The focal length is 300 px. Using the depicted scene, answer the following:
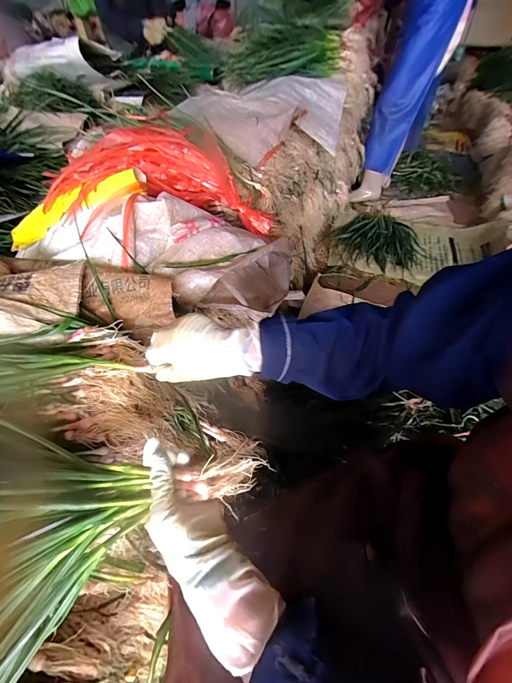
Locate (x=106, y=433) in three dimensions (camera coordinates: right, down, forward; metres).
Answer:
(-0.207, 0.127, 0.418)

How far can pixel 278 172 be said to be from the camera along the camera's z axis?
91.0 centimetres

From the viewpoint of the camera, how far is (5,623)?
10.59 inches

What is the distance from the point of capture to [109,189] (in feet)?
2.052

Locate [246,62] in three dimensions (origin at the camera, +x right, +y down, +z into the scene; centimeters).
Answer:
(-3.7, -108.9, 117.7)

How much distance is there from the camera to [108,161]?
67.8cm

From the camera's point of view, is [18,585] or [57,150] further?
[57,150]

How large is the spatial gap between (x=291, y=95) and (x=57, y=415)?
117.3 centimetres

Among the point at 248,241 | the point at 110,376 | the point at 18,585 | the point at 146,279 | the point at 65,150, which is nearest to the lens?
the point at 18,585

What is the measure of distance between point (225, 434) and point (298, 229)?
2.885 feet

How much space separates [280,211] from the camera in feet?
3.124

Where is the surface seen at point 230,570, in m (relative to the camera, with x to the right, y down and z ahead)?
(-0.024, 0.213, 0.281)

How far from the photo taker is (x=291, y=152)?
951 mm

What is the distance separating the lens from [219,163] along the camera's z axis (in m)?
0.687

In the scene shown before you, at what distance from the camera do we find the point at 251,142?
0.867m

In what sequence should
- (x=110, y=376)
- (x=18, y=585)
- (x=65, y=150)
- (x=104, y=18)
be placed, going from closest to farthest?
(x=18, y=585)
(x=110, y=376)
(x=65, y=150)
(x=104, y=18)

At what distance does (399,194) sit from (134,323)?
225.2 cm

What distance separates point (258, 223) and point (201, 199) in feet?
0.529

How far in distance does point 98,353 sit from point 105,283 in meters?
0.148

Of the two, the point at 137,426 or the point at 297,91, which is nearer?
the point at 137,426

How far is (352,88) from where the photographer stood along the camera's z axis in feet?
4.350

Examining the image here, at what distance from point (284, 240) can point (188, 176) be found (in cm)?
27.5

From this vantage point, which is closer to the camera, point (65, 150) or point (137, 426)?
point (137, 426)
